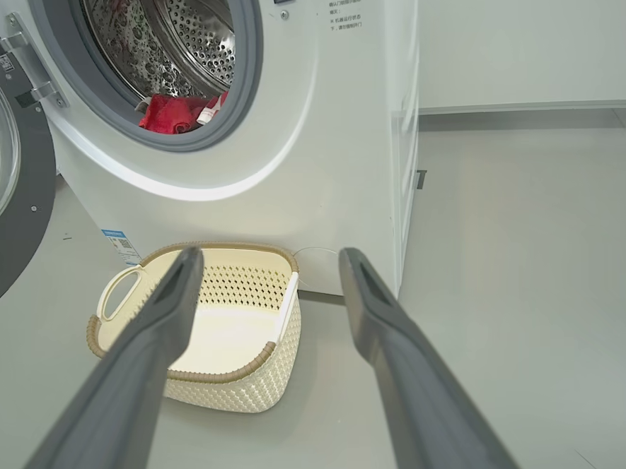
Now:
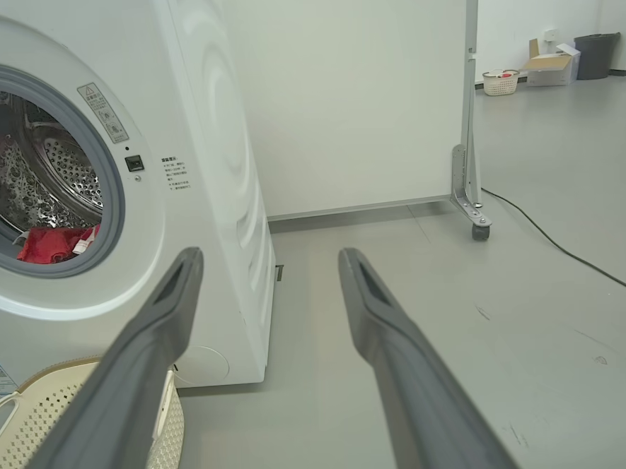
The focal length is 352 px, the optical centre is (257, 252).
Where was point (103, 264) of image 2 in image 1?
[230, 139]
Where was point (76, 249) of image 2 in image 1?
[201, 119]
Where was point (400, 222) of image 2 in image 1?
[600, 132]
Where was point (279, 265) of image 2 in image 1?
[421, 170]
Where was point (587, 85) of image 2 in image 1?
out of view
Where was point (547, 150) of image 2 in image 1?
out of view
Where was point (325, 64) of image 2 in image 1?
out of view
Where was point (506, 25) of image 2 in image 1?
out of view
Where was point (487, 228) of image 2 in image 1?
out of view
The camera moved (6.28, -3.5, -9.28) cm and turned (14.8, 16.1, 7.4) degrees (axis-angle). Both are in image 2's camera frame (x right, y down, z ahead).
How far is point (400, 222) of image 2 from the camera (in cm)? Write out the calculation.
Same point in image 1: (600, 132)
Lens distortion: too large to triangulate
Depth by eye ~ 113.9 cm
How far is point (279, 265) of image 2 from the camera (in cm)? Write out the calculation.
Same point in image 1: (421, 170)
Lens distortion: small
With the camera's turn undone = (421, 170) rotated by (-14.8, -16.1, -7.4) degrees = (304, 253)
Parallax in x = 304 - 279 = 25 px
Pixels from centre = 304 - 257 = 47 px
Depth = (focal length * move right - pixels from centre * move ahead) / parallax = (352 * 6.28 - 47 * (-9.28)) / 25 = (2210.56 - (-436.16)) / 25 = 2646.72 / 25 = 105.9 cm
